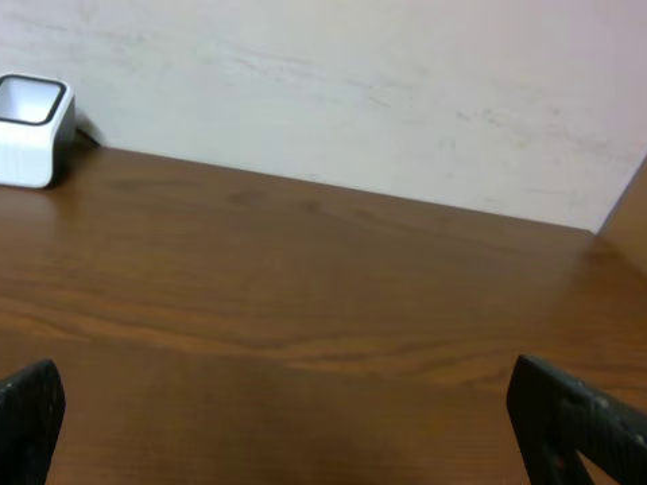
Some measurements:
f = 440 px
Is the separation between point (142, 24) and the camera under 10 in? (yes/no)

No.

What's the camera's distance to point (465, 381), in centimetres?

33.0 cm.

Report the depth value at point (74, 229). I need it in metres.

0.371 m.

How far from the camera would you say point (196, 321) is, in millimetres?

315 mm.

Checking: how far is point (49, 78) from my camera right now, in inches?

17.2 in.

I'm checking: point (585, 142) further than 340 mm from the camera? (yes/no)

Yes.

